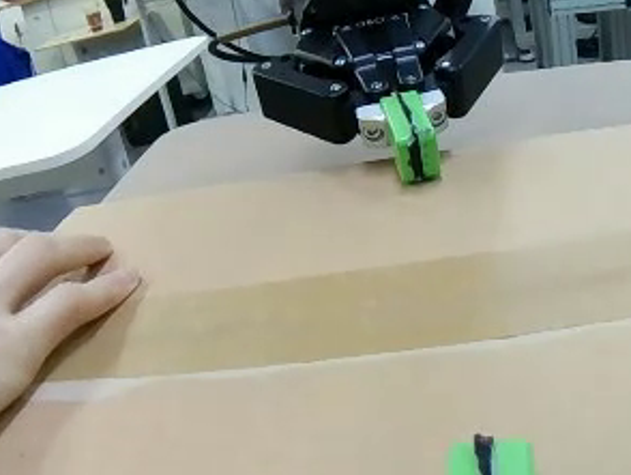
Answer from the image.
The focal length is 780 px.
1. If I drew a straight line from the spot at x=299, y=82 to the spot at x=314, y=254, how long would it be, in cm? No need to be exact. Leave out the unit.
11
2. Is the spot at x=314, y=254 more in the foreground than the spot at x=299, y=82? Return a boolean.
True
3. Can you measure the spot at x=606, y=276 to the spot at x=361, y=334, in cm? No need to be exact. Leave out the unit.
8
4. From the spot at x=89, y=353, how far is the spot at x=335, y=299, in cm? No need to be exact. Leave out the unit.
9
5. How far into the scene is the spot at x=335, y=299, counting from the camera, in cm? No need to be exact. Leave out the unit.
26
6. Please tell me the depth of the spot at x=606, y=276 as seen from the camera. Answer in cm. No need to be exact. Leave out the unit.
23
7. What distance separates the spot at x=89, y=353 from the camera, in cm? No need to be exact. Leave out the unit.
26
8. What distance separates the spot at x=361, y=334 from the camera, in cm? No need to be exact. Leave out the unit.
23
